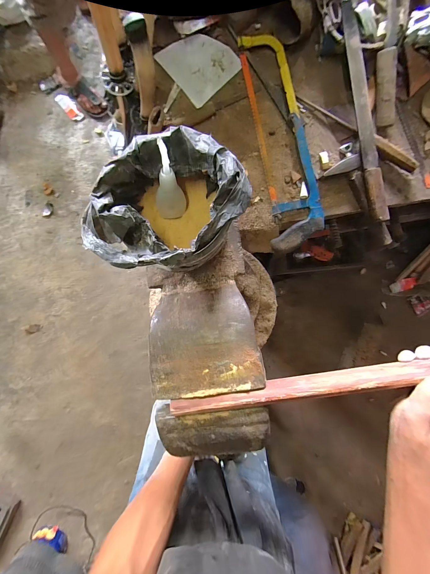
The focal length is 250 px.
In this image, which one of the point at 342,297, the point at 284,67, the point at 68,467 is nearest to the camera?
the point at 284,67

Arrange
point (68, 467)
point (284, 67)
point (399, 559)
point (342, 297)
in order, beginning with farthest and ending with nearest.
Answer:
point (68, 467), point (342, 297), point (284, 67), point (399, 559)

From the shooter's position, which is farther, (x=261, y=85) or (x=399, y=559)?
(x=261, y=85)

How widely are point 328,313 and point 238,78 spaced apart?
1.080 m

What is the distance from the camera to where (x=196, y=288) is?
14.24 inches

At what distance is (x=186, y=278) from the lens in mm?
366

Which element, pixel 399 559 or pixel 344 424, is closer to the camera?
pixel 399 559

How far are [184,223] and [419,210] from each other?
97.3 cm

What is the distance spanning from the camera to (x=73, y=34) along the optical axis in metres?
1.260

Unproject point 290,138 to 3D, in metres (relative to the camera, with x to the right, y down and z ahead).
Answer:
(0.157, -0.311, 0.514)

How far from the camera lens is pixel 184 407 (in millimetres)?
302

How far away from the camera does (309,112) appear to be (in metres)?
0.507

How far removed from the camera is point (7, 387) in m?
1.326

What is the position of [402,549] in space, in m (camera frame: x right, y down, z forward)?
(0.199, 0.279, 0.261)

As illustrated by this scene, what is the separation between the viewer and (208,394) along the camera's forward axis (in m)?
0.303

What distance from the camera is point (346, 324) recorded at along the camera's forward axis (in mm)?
1227

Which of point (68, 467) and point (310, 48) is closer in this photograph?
point (310, 48)

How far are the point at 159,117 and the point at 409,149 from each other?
0.507 m

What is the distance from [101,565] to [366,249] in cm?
114.8

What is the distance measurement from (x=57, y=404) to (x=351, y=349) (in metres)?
1.557

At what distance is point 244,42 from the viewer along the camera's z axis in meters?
0.491

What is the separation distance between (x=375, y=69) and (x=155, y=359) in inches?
26.27

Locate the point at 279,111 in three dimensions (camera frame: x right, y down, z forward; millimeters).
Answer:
(133, -363, 508)
